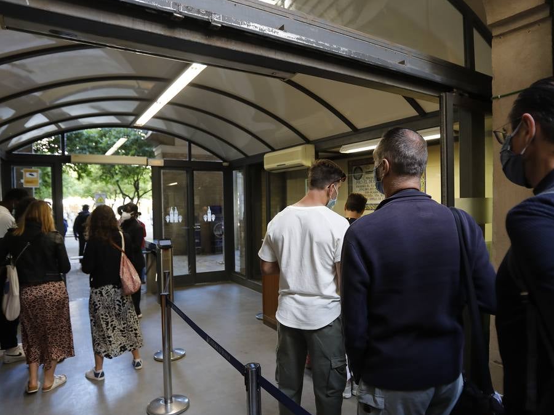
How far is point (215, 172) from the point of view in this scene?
379 inches

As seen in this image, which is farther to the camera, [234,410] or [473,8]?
[473,8]

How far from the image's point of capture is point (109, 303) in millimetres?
4267

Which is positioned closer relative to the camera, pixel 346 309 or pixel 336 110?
pixel 346 309

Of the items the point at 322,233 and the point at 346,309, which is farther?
the point at 322,233

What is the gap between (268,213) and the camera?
323 inches

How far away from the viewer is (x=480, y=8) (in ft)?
14.9

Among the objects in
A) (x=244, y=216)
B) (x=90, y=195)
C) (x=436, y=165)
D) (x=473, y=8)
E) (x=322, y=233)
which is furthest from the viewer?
(x=90, y=195)

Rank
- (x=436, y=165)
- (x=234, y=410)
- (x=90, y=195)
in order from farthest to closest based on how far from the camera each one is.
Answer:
(x=90, y=195)
(x=436, y=165)
(x=234, y=410)

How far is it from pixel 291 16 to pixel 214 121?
18.6ft

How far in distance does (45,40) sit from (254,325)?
4.32 meters

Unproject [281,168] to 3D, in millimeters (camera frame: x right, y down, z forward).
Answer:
(103, -700, 7221)

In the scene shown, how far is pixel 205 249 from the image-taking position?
31.6 feet

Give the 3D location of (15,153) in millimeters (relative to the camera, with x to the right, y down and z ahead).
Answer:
(-5114, -1056, 8347)

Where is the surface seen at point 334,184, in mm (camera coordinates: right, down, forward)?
(414, -159, 2820)

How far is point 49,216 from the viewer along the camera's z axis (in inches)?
162

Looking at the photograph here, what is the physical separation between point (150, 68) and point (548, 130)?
4917 millimetres

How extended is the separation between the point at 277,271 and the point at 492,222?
1788mm

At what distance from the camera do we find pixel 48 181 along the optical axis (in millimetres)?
9793

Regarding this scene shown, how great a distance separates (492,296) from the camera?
1.64m

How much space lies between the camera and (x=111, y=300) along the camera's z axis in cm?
428

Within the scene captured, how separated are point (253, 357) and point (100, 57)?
3890mm

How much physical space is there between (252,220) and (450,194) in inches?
244
